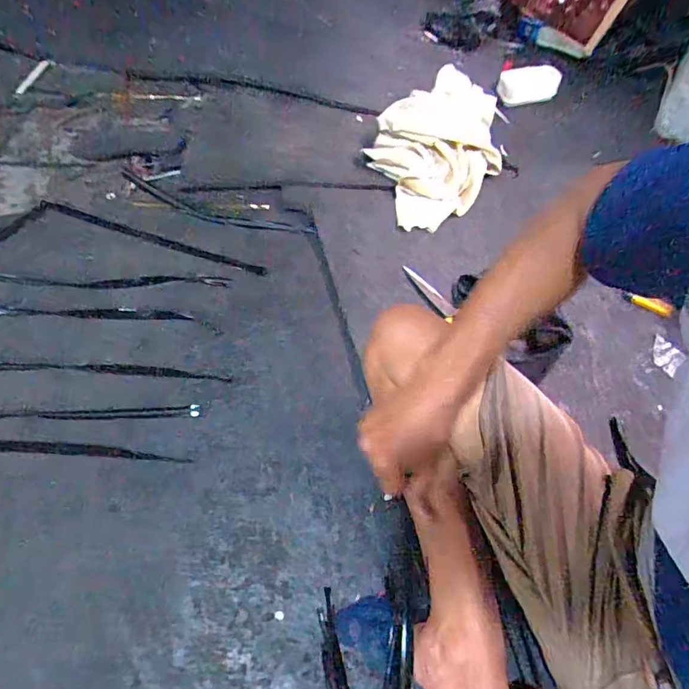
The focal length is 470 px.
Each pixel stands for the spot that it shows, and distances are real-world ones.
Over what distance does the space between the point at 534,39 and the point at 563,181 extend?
376 millimetres

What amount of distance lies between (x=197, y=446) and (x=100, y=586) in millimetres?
210

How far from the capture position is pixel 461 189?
36.31 inches

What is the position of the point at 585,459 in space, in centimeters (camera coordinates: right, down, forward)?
(25.3, 12.1, 48.9)

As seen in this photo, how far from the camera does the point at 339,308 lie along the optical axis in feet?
2.648

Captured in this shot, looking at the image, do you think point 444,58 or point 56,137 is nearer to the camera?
point 56,137

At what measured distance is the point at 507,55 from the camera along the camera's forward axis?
3.780ft

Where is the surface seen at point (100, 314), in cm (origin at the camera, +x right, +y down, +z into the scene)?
(-40.3, -4.9, 79.4)

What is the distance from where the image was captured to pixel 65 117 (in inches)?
44.13

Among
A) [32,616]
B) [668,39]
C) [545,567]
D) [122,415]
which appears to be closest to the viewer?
[545,567]

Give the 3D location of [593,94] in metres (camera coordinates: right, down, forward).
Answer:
(0.548, -0.547, 1.062)

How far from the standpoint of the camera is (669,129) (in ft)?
3.319

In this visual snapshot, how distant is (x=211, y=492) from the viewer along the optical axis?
66.5 centimetres

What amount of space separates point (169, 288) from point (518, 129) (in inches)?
30.85

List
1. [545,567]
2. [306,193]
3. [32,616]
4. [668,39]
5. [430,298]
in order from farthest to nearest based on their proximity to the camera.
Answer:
[668,39]
[306,193]
[430,298]
[32,616]
[545,567]

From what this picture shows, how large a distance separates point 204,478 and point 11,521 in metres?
0.244

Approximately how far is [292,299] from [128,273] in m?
0.285

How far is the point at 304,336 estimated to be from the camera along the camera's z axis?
0.790 m

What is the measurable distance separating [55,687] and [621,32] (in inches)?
59.34

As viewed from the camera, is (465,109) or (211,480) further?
(465,109)

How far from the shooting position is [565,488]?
1.564ft

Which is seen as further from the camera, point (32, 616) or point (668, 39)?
point (668, 39)

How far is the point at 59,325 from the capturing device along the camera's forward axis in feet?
2.560
